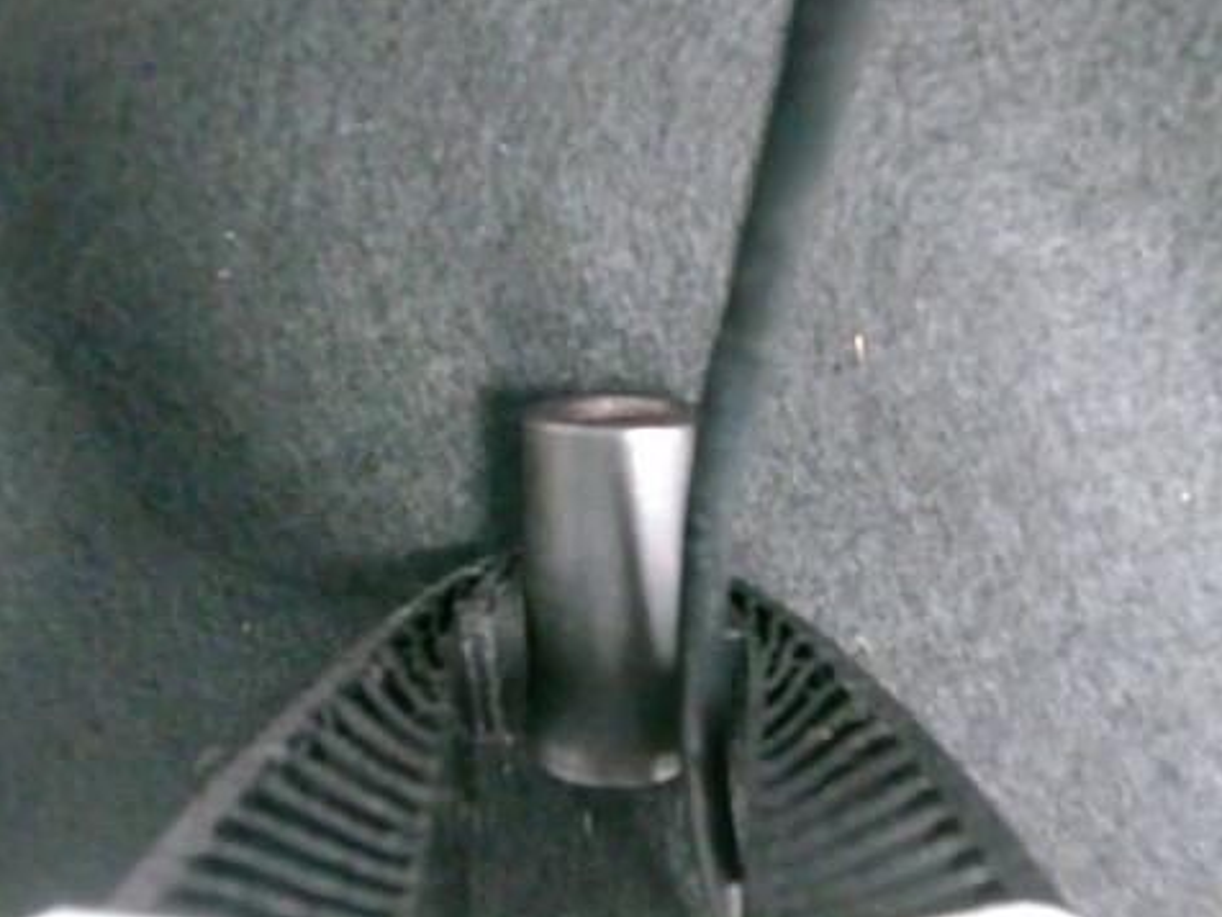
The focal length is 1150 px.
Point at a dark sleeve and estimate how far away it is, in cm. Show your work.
Location: (607, 497)
Endpoints: (523, 588), (680, 592)
Apparent size = √((680 - 523)² + (592 - 588)²) = 157 px
True size ≈ 1.7 cm
Distance from the camera = focal length × true size / apparent size = 1150 × 1.7 / 157 = 12.5 cm
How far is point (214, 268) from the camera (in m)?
0.142
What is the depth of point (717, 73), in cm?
14.0
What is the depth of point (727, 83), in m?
0.140
